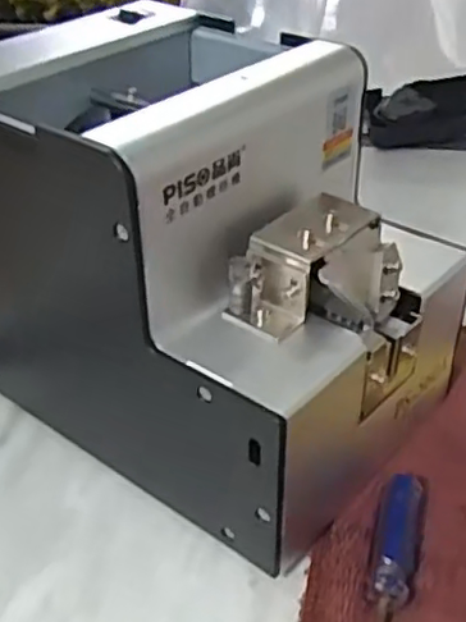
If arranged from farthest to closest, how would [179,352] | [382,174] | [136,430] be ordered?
[382,174]
[136,430]
[179,352]

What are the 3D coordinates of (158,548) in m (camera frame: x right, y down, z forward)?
(-0.027, 0.087, 0.284)

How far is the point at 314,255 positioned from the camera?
264 millimetres

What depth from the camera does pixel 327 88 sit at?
0.29 meters

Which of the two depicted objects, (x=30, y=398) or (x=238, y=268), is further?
(x=30, y=398)

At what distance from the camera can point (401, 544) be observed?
0.874 feet

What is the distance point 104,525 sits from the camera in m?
0.29

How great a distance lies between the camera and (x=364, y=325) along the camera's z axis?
27.5 cm

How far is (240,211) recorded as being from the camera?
0.28m

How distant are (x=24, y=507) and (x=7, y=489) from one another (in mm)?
13

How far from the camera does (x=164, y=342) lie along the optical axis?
0.26m

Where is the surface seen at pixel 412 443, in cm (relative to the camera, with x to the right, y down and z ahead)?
(7.4, 5.5, 32.3)

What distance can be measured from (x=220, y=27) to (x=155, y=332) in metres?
0.15

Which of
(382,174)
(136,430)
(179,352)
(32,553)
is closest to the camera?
(179,352)

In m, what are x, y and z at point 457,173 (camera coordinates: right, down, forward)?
(0.162, -0.099, 0.571)

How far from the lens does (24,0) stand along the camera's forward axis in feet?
2.72

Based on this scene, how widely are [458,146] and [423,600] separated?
0.42 m

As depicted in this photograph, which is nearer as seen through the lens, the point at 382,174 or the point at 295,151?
the point at 295,151

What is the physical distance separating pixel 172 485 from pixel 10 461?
0.07m

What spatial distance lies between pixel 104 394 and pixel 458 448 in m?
0.15

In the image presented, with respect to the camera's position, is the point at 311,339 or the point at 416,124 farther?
the point at 416,124

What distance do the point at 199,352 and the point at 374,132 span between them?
375 mm

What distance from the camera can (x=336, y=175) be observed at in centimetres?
30.9
